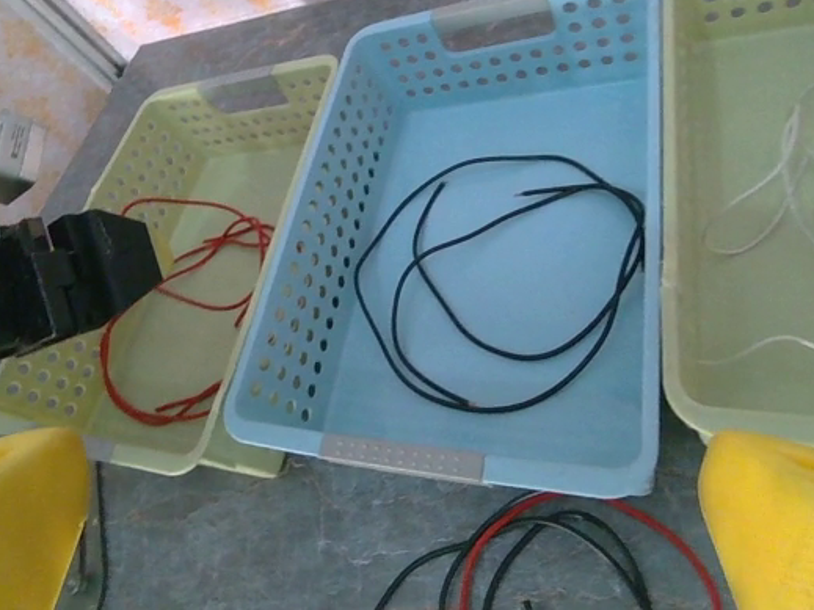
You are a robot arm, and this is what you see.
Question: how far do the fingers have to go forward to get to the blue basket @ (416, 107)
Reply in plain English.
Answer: In the gripper's forward direction, the gap from the tips to the blue basket @ (416, 107) measures 0.412 m.

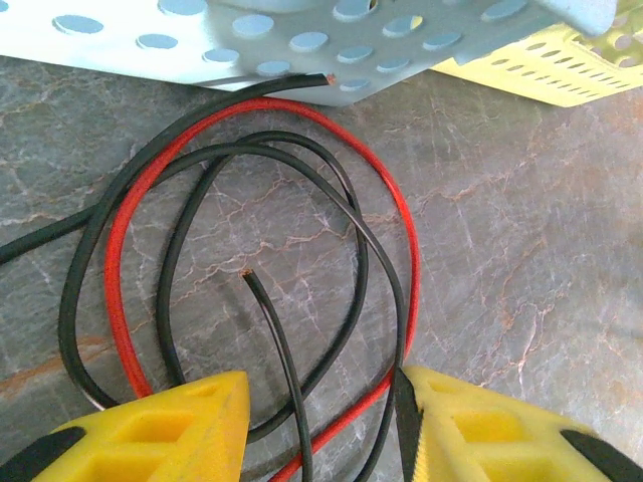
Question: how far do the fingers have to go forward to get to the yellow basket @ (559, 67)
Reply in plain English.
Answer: In the gripper's forward direction, the gap from the tips to the yellow basket @ (559, 67) measures 0.141 m.

